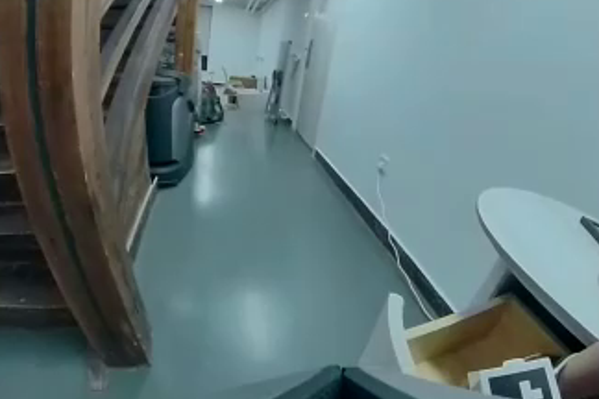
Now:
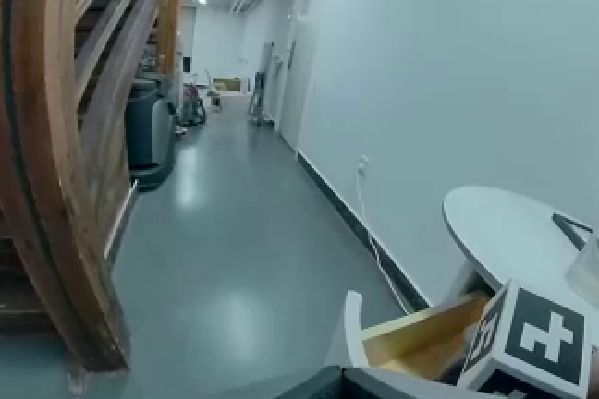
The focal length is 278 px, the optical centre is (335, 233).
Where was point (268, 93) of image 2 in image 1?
[286, 91]
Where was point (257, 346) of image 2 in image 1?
[274, 343]
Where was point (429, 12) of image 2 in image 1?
[451, 10]
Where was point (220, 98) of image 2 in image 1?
[237, 96]
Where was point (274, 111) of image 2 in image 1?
[291, 109]
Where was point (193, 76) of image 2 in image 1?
[210, 74]
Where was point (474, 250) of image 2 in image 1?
[511, 252]
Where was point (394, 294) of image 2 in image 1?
[414, 294]
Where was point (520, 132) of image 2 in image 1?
[545, 133]
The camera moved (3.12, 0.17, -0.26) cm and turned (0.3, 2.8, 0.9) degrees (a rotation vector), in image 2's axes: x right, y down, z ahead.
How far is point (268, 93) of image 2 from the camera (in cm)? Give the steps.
In image 1: (286, 91)
Lens distortion: too large to triangulate
Estimated depth ≈ 340.5 cm
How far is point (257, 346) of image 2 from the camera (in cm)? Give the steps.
In image 1: (274, 343)
Lens distortion: too large to triangulate
Estimated depth ≈ 93.8 cm
